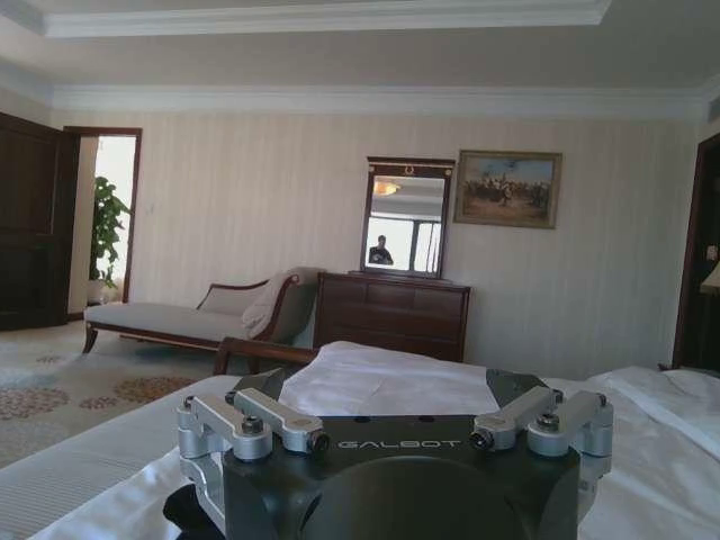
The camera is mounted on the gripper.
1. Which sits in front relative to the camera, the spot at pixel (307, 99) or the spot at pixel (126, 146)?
spot at pixel (307, 99)
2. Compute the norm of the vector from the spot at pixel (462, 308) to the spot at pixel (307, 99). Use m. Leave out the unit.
2.29
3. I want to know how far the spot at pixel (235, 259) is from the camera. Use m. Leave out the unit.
4.10
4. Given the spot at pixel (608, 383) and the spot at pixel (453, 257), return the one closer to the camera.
spot at pixel (608, 383)
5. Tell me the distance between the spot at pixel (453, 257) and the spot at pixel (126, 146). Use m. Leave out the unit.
3.50
